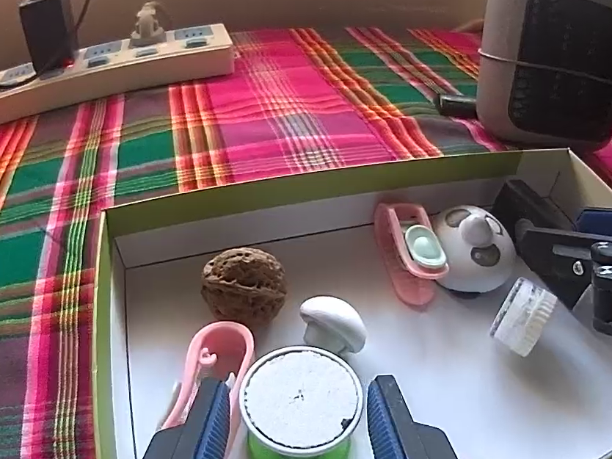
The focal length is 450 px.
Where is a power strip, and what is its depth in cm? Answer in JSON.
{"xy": [114, 67], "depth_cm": 30.9}
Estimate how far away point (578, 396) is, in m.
0.151
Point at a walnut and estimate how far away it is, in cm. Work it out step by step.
Position in the image: (245, 286)
Endpoints: (202, 284), (286, 290)
Apparent size = sqrt((286 - 202)^2 + (290 - 284)^2) = 84 px
Physical size: about 3.1 cm
Depth = focal length * physical size / apparent size = 450 * 3.1 / 84 = 16.6 cm
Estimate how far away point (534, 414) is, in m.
0.148
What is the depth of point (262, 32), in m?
0.426
